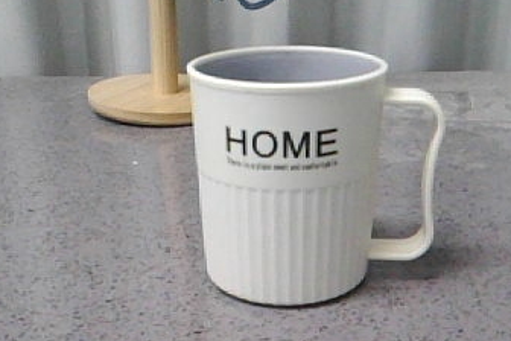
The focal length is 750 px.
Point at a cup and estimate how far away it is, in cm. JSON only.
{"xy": [288, 177], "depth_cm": 29.4}
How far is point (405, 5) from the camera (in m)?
0.750
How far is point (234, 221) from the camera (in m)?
0.310
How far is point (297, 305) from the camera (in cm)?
32.4
